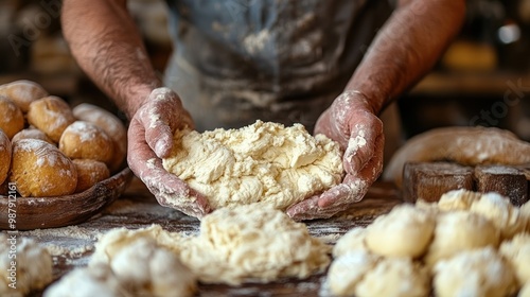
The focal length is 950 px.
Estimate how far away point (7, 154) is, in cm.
114.8
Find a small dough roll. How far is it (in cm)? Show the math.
Location: (401, 232)
Edges: (366, 242), (434, 223)
Span in the image = √((434 - 366)² + (242 - 223)²) = 71 px
Real span ≈ 7.2 cm
Depth = focal length · real span / span in the image = 950 · 7.2 / 71 = 96.3 cm
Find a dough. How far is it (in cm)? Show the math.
Location: (257, 163)
Edges: (163, 161), (341, 166)
Span in the image = √((341 - 163)² + (166 - 161)²) = 178 px
Real span ≈ 22.3 cm
Depth = focal length · real span / span in the image = 950 · 22.3 / 178 = 119.0 cm
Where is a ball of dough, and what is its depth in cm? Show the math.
Location: (460, 234)
Edges: (429, 245), (494, 225)
Span in the image = √((494 - 429)² + (245 - 225)²) = 68 px
Real span ≈ 6.9 cm
Depth = focal length · real span / span in the image = 950 · 6.9 / 68 = 96.4 cm
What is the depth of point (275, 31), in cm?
151.5
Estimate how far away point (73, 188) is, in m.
1.180
